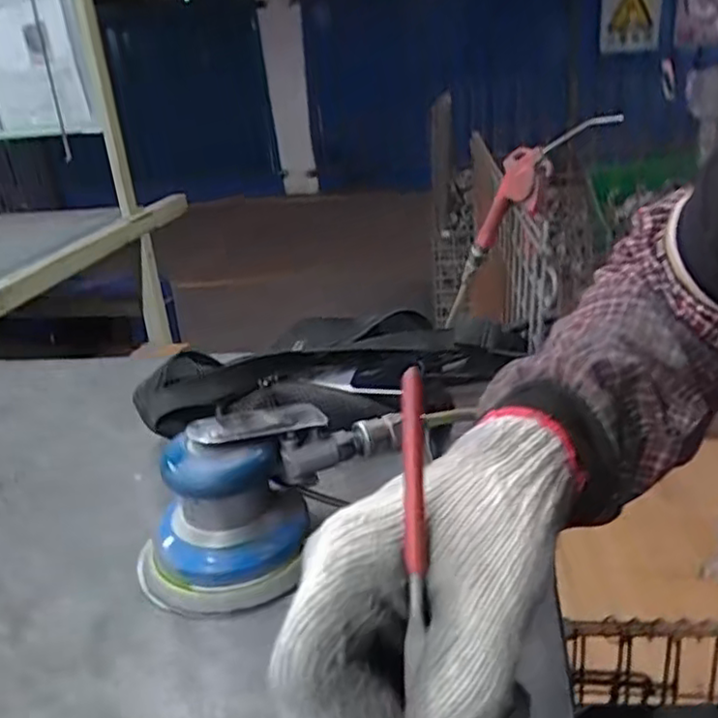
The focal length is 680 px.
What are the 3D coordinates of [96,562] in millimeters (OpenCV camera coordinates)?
(-177, 137, 461)

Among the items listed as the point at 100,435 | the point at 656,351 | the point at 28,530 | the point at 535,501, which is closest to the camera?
the point at 535,501

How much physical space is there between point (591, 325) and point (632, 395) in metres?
0.050

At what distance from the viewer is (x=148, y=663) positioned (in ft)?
1.247

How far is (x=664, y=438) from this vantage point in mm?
336

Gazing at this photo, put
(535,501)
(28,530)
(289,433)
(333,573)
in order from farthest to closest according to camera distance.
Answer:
(28,530), (289,433), (535,501), (333,573)

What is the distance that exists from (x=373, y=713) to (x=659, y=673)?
690 millimetres

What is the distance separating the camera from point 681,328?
14.09 inches

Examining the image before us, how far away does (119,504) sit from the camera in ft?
1.754

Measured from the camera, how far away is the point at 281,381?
57.0cm

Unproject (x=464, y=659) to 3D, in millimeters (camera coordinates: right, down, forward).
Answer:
(32, 91, 207)

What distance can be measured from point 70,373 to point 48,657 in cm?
41.5

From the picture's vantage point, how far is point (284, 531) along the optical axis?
1.368 ft

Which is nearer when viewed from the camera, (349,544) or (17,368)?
(349,544)

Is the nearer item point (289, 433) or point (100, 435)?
point (289, 433)

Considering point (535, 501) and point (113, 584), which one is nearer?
point (535, 501)

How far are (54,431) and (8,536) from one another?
0.157 metres

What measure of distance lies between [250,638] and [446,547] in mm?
203

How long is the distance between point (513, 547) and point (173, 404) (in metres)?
0.355

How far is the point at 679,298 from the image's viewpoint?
358 millimetres

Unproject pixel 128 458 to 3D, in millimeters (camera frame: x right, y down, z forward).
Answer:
(-201, 86, 596)

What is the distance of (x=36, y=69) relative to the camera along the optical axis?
1.423m

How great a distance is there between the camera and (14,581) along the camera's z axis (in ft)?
1.462
